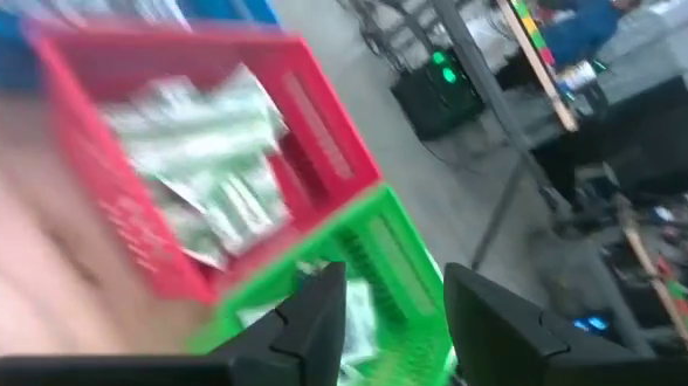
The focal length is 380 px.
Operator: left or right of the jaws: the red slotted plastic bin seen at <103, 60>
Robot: Left!
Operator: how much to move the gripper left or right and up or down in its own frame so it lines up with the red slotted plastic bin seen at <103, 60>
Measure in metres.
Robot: To line the gripper up with the red slotted plastic bin seen at <103, 60> in its own frame, it should move 0.113 metres to the left and 0.060 metres up.
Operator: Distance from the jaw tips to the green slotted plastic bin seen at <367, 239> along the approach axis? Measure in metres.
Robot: The green slotted plastic bin seen at <367, 239> is 0.145 metres ahead.
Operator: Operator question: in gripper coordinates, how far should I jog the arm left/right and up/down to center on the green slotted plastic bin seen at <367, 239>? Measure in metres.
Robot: The alignment correction needed for the green slotted plastic bin seen at <367, 239> in the end effector's frame is 0.005 metres to the left and 0.055 metres down.
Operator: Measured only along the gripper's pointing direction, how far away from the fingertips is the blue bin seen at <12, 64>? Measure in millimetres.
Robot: 52 millimetres or so.
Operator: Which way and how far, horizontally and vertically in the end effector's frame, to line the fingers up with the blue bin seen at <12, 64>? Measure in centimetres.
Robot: To center the blue bin seen at <12, 64> on the tool axis, the gripper moves 13.8 centimetres to the left and 5.8 centimetres up.
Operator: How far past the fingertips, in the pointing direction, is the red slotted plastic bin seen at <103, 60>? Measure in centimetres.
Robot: About 6.5 centimetres along the axis.
